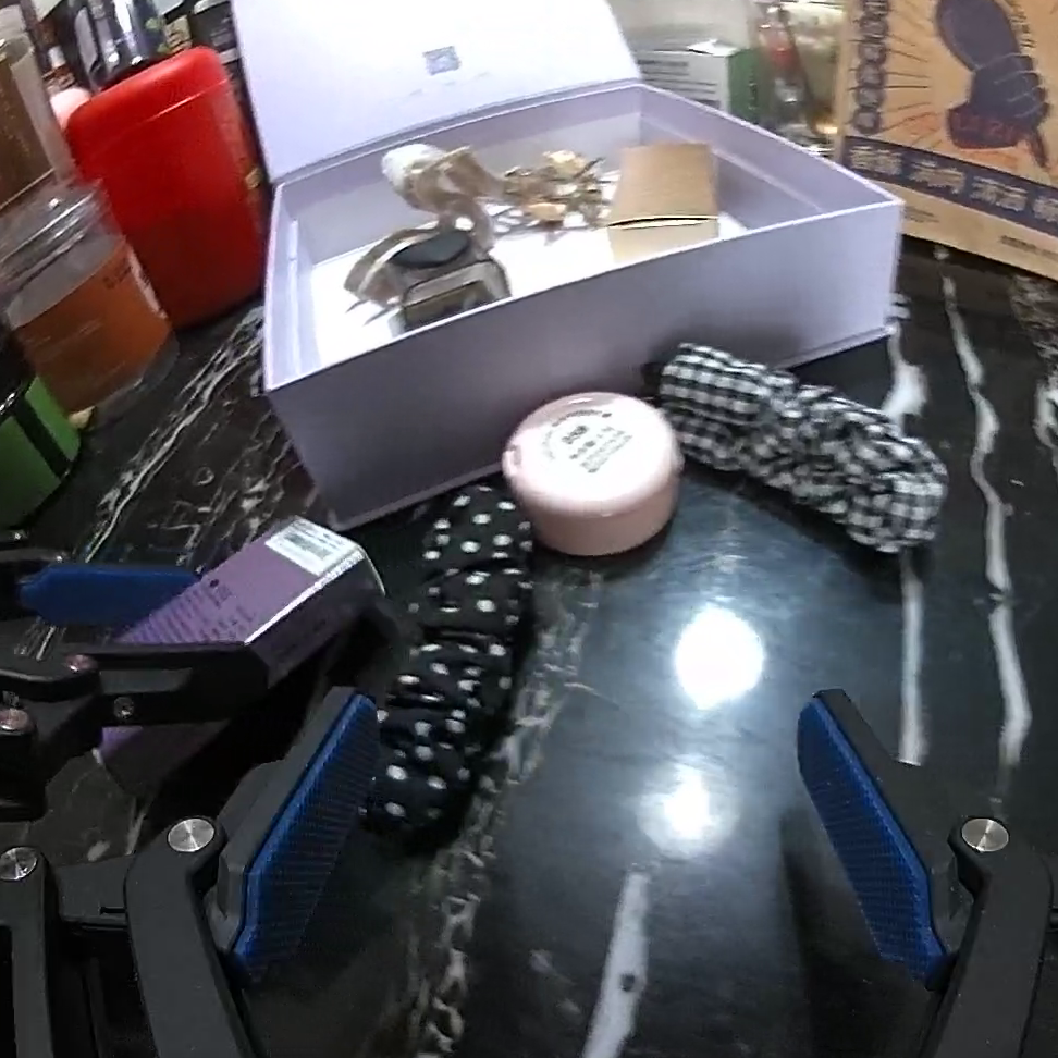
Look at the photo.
Jaw opening for the checkered cloth?
A. 3.3 cm B. 1.6 cm C. 0.4 cm D. 0.8 cm
Answer:
A.
distance camera the brown paper bag @ column 997, row 68
A. 40.1 cm B. 10.9 cm C. 77.1 cm D. 20.9 cm
Answer:
D.
